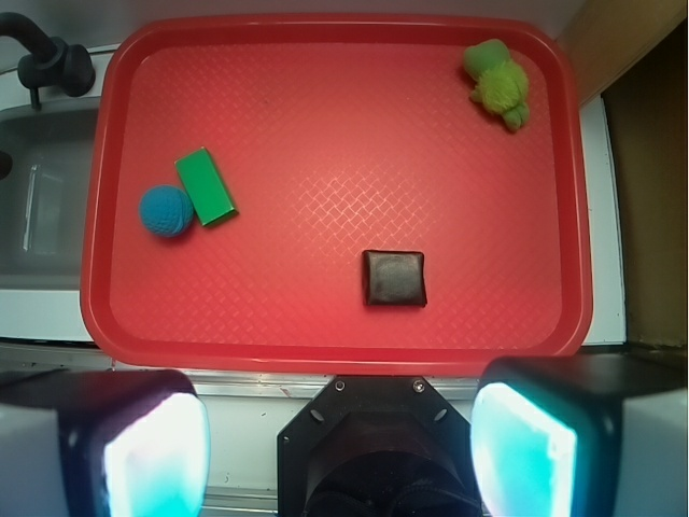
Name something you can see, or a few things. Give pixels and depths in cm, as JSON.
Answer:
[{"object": "fuzzy yellow-green plush toy", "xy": [498, 82], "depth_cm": 29.4}, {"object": "blue ball", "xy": [167, 210], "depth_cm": 28.8}, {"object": "red tray", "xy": [323, 97], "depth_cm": 31.8}, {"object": "green block", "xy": [206, 187], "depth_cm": 30.0}, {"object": "black square block", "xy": [394, 277], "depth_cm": 28.5}]

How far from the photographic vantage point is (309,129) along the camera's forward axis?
31.5 cm

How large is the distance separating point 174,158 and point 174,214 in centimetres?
6.2

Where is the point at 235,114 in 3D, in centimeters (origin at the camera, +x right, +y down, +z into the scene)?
(-8.4, -13.5, 31.8)

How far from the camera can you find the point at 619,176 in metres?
0.31

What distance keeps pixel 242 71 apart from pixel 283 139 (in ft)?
0.26

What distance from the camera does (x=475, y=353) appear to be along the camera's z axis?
0.934 ft

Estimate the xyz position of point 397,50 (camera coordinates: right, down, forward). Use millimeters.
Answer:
(65, -198, 321)

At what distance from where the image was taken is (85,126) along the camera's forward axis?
0.33 metres

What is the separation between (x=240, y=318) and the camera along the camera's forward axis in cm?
29.9

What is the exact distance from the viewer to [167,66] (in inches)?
12.76

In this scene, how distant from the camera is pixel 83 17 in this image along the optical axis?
304 mm

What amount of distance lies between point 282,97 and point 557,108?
248 mm

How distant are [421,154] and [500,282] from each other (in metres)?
0.13

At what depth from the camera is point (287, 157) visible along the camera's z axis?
313mm
